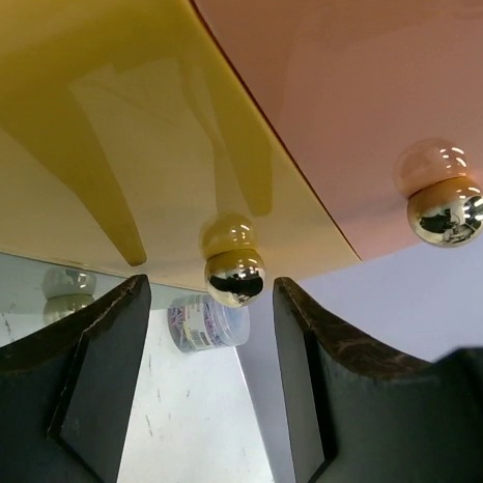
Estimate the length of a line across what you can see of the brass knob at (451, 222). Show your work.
Actual span ≈ 2.0 cm
Endpoints: (438, 183), (459, 245)
Apparent span = √((459 - 438)² + (245 - 183)²) = 65 px
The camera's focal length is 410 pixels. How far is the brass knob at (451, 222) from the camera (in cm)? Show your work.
Depth = focal length · actual span / apparent span = 410 · 2.0 / 65 = 12.6 cm
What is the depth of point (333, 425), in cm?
6.3
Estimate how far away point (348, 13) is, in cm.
6.4
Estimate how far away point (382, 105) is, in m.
0.086
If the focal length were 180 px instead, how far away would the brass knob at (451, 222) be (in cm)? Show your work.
Depth = focal length · actual span / apparent span = 180 · 2.0 / 65 = 5.5 cm
